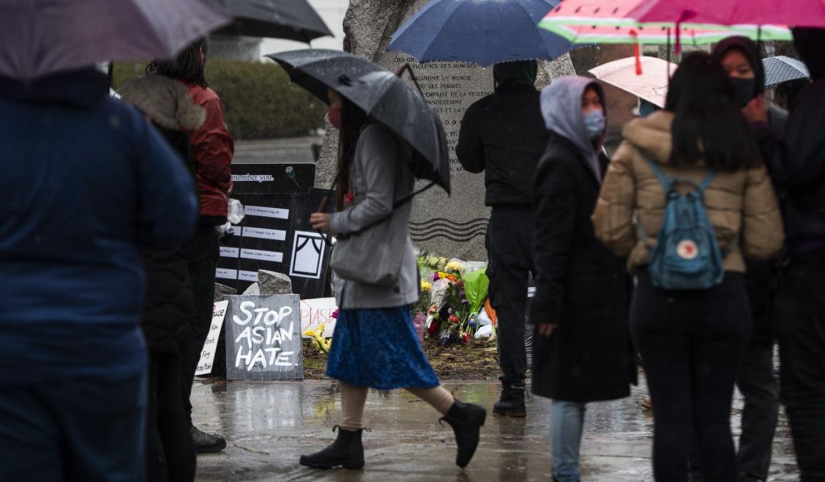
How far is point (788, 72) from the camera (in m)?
14.695
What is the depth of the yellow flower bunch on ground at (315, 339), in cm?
1632.8
